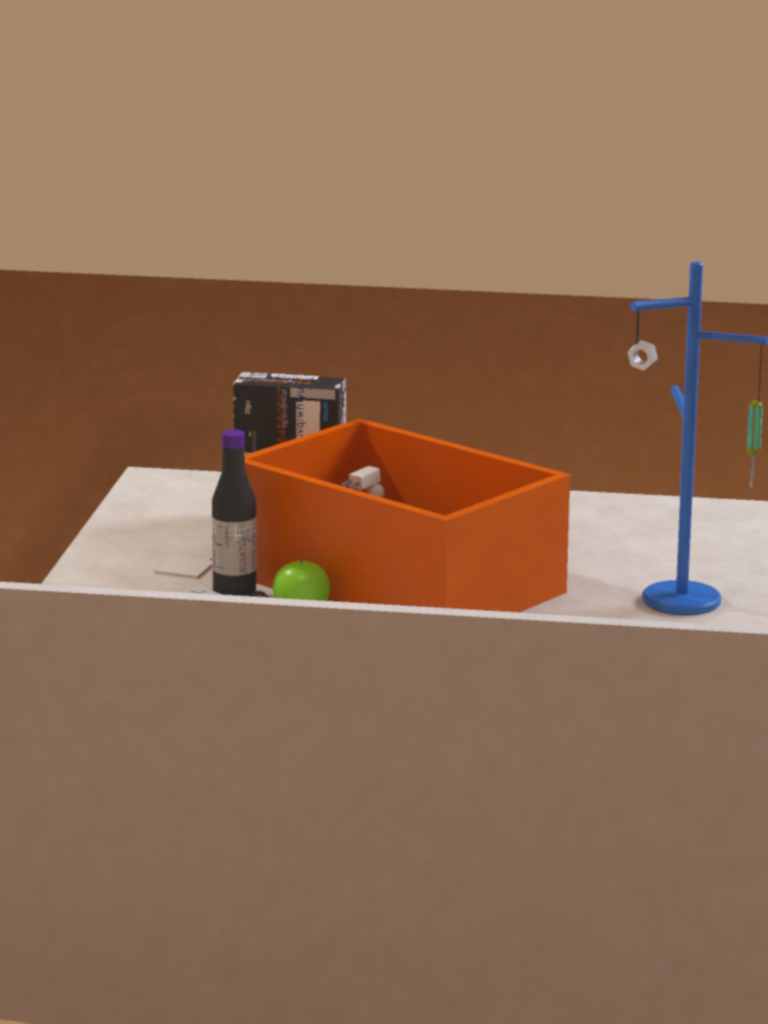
Prompt: Distance, the plug @ column 363, row 478 to the bottle @ column 234, row 523? I need it in m.
Response: 0.24 m

Prompt: Taking 8 m as the threshold, is the nut @ column 649, row 351 beyond it from the camera? Return a boolean.
Response: false

Prompt: how far between the nut @ column 649, row 351 and the screwdriver @ column 754, row 433
I need it in m.
Response: 0.18 m

Prompt: Now find how far the spot at column 667, row 583 is from the spot at column 574, row 472. I need it in m.
Response: 2.95 m

Prompt: For my depth test, please say which of the spot at column 574, row 472 and the plug @ column 363, row 478 is the farther object.
Response: the spot at column 574, row 472

Prompt: For the log: distance between the spot at column 340, row 521 and the spot at column 597, row 814? I need it in m.
Response: 0.67 m

Prompt: Which is further off, the bottle @ column 234, row 523 or the spot at column 597, row 814?
Response: the bottle @ column 234, row 523

